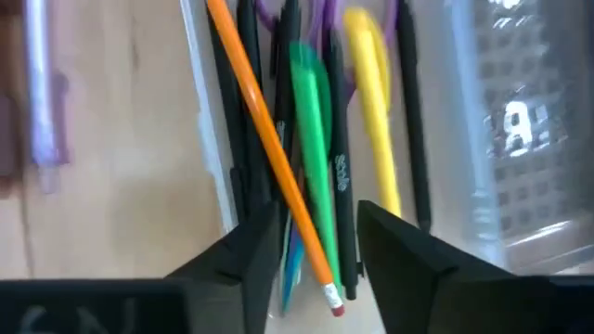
[request] Would moving the gripper 5.7 cm in its pointing direction leave it still before the orange pencil at (x=269, y=147)? Reply YES or NO.
[reply] NO
[request] Must the jaws be moved left so they line up with the orange pencil at (x=269, y=147)? Reply YES or NO.
[reply] YES
